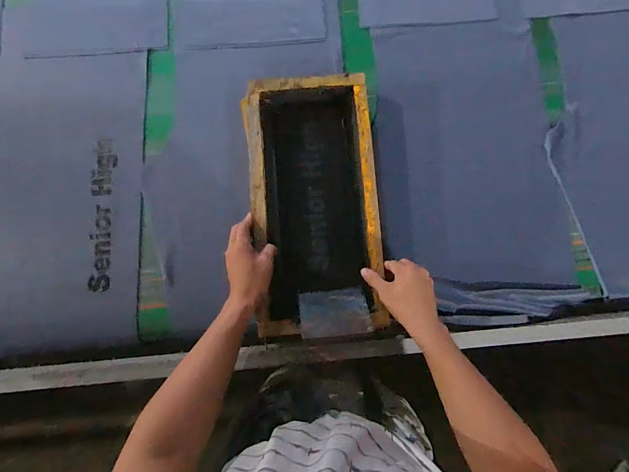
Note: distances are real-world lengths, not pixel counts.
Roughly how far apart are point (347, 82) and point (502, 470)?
2.025 feet

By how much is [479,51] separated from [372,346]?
24.00 inches

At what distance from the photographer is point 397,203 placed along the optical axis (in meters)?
0.664

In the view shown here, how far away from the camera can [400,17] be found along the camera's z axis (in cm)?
72.0

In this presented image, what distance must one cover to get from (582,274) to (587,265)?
0.71 inches

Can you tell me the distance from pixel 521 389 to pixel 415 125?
5.182 feet

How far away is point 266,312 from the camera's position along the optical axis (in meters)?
0.573

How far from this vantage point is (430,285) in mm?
545

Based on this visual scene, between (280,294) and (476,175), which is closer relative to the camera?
(280,294)

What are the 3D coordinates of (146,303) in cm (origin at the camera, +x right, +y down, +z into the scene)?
(-29.1, 11.7, 61.2)

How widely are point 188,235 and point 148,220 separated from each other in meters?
0.078

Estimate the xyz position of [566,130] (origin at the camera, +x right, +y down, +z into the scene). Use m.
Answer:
(0.481, -0.202, 0.687)

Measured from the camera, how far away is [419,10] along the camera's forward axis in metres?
0.722

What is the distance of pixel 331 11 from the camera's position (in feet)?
2.341

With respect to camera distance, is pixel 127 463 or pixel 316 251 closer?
pixel 127 463

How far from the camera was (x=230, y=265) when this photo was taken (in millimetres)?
555

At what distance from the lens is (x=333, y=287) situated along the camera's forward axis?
1.993 feet

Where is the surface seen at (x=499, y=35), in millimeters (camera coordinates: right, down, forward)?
(368, -399, 715)

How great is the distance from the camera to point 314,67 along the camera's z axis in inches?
27.34

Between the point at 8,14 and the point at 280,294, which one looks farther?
the point at 8,14

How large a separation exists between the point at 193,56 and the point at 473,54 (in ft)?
1.769

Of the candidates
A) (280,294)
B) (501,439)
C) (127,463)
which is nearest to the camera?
(127,463)

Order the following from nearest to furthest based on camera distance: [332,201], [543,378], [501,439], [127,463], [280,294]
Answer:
[127,463], [501,439], [280,294], [332,201], [543,378]
